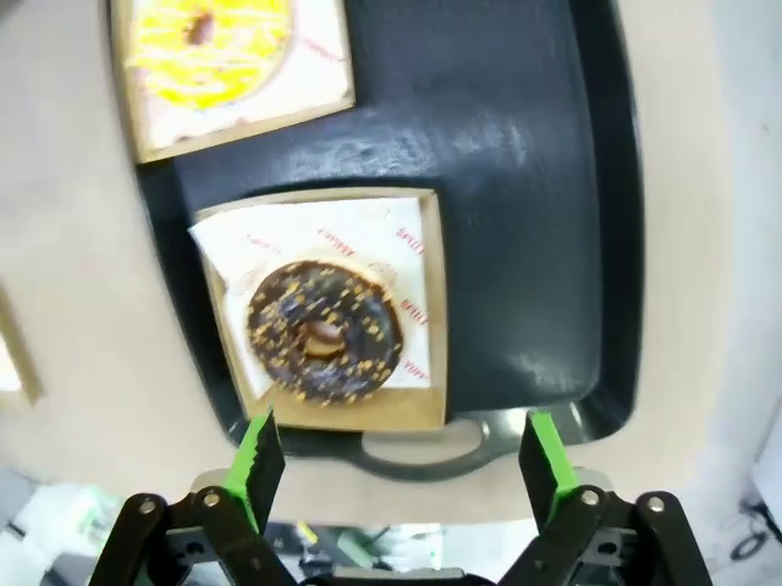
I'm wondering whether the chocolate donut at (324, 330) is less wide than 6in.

yes

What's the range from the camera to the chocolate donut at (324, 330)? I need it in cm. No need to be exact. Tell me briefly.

The chocolate donut at (324, 330) lies at roughly 24cm from the camera.

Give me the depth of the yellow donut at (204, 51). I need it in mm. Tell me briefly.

The range from the camera to the yellow donut at (204, 51) is 187mm.

